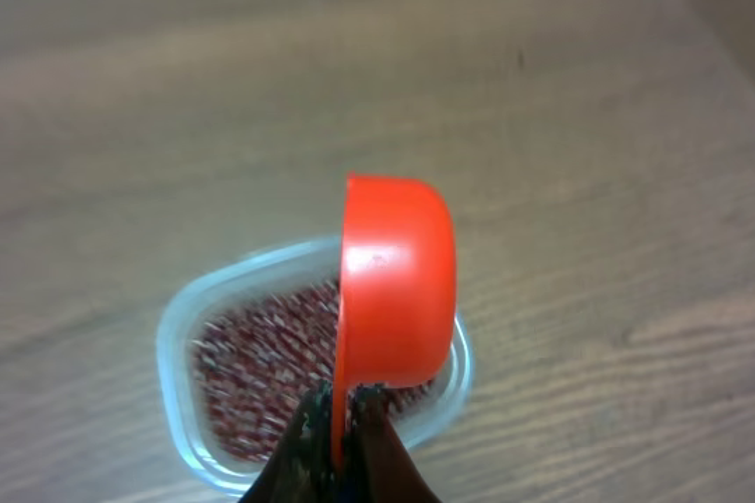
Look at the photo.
Question: In the wrist-mounted camera's picture, how far above or below the tool's aim does the orange scoop at (396, 285) appear?
Answer: 2.6 centimeters up.

Question: Lateral shift needed to align the end effector with the orange scoop at (396, 285)?
Answer: 0.9 centimeters right.

Question: Question for the scene: gripper goes 2.2 centimeters ahead in its facing direction — is the orange scoop at (396, 285) still beyond it? Yes or no?
Answer: No.

